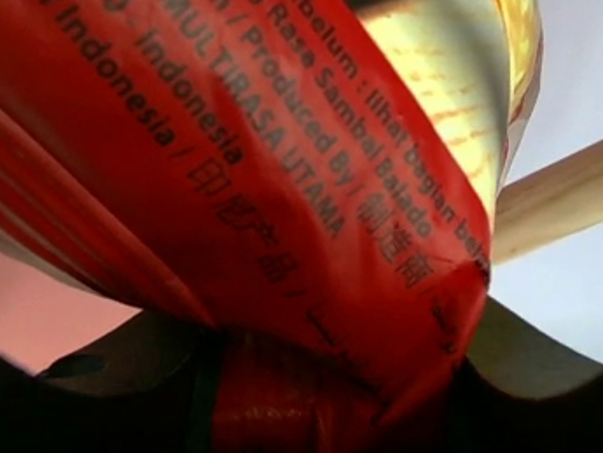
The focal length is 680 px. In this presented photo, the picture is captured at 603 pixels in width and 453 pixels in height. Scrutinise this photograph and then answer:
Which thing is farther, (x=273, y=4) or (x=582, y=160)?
(x=582, y=160)

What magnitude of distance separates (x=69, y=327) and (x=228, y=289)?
0.314m

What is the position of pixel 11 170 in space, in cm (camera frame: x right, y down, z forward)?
(-3.0, -0.6, 7.3)

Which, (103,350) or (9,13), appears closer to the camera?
(9,13)

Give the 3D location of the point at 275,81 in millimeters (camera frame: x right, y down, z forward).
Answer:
(-3, -15, 71)

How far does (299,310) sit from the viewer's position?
79 millimetres

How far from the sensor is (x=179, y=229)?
7.5 centimetres

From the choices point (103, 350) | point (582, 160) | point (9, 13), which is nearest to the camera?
point (9, 13)

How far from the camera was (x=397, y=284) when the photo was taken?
0.080 meters

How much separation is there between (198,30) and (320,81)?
1.4 centimetres

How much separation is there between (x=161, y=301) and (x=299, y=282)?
0.69 inches

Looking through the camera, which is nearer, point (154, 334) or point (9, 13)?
point (9, 13)

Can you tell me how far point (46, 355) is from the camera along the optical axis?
355 mm

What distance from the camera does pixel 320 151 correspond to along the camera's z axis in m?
0.074

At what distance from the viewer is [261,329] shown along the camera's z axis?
8.2cm

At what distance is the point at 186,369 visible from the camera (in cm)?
7.9

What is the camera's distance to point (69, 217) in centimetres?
7.6

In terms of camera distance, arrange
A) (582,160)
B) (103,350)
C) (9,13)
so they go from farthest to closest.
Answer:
(582,160)
(103,350)
(9,13)

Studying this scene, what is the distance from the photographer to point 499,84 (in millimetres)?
96

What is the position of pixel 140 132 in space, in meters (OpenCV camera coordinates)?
(-0.016, -0.010, 0.069)

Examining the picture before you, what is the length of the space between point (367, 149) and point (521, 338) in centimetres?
3.3

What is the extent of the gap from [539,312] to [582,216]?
1.321ft
